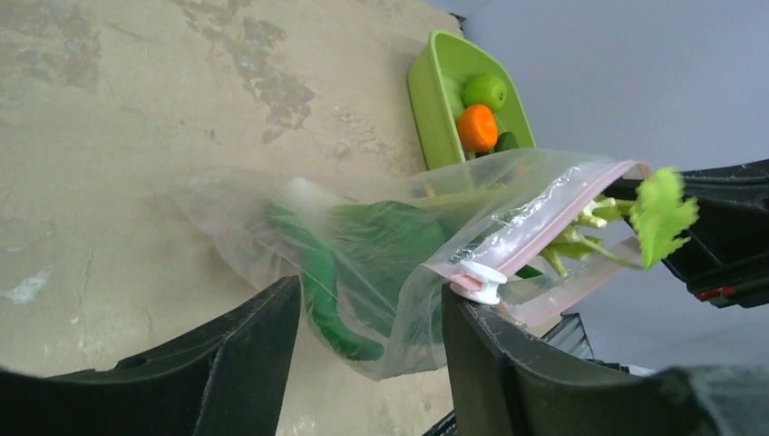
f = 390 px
<question>Is the gripper currently to the right of the white slider, so that it must move left?
a) No
b) Yes</question>
<answer>a</answer>
